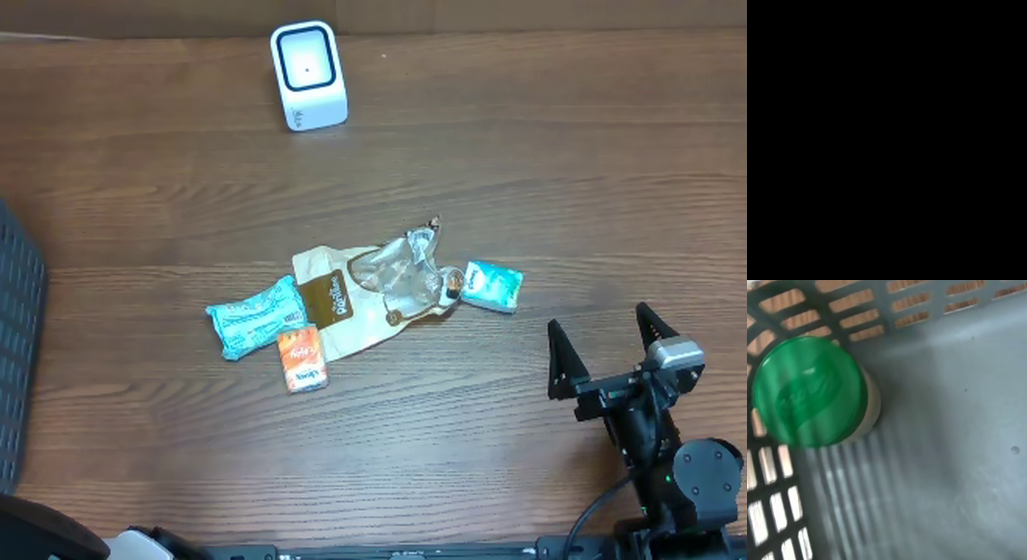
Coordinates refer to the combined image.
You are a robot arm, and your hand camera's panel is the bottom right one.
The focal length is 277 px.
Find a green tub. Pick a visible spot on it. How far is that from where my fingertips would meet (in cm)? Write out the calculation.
Where the fingertips would meet: at (872, 528), depth: about 9.5 cm
Green tub: at (808, 392), depth: about 15.8 cm
Ahead = object depth - fingertip depth = 15.8 - 9.5 = 6.3 cm
Right of the fingertips: about -3.7 cm
Down from the fingertips: about -5.6 cm
Distance = sqrt(ahead^2 + right^2 + down^2) = sqrt(6.3^2 + (-3.7)^2 + (-5.6)^2) = 9.2 cm
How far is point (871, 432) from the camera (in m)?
0.239
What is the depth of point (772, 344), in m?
0.188
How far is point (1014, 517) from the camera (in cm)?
22.0
